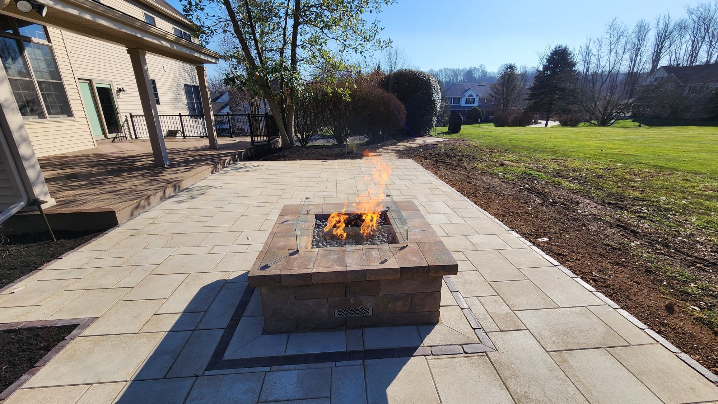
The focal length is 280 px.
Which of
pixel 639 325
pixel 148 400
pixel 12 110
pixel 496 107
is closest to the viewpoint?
pixel 148 400

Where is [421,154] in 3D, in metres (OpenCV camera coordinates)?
(2.48, -1.90, 11.06)

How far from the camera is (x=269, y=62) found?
965 centimetres

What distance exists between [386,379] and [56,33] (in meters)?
14.0

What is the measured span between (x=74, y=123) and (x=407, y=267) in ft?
41.8

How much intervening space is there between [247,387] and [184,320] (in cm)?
106

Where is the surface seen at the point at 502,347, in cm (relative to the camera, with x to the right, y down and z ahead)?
(115, 117, 223)

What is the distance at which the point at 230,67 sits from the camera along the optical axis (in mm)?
10578

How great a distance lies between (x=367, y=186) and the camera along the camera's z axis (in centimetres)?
672

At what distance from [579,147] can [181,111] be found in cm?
2021

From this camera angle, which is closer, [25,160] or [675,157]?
[25,160]

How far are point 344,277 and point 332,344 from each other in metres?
0.59

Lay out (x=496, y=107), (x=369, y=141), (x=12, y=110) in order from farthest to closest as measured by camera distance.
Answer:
(x=496, y=107) > (x=369, y=141) > (x=12, y=110)

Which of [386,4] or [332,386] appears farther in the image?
[386,4]

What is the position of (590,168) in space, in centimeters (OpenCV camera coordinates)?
(650, -95, 783)

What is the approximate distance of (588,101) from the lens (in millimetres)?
30125

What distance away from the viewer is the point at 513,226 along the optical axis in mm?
4449

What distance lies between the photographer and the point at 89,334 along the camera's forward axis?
2.39 m

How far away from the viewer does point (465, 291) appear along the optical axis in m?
2.93

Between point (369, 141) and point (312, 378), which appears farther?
point (369, 141)

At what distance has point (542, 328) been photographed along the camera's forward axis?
7.92ft

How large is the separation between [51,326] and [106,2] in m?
14.1

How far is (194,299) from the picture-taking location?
112 inches
